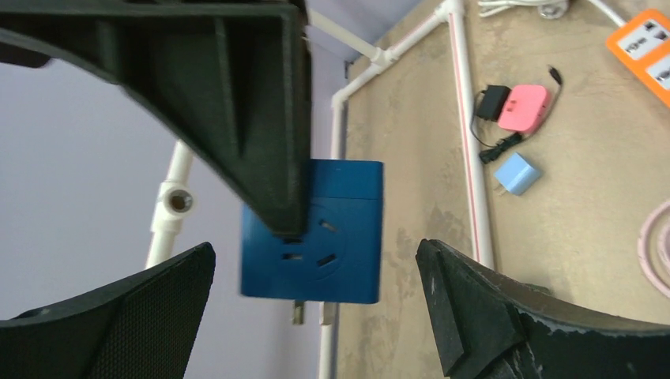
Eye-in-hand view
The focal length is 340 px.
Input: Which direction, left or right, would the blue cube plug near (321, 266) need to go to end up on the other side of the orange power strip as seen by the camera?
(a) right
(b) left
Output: a
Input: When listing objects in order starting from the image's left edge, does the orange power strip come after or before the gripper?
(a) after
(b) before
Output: a
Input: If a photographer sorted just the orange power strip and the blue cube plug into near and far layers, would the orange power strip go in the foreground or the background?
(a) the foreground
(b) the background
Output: b
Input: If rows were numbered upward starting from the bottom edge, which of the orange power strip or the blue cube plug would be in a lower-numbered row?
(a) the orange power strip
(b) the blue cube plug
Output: b
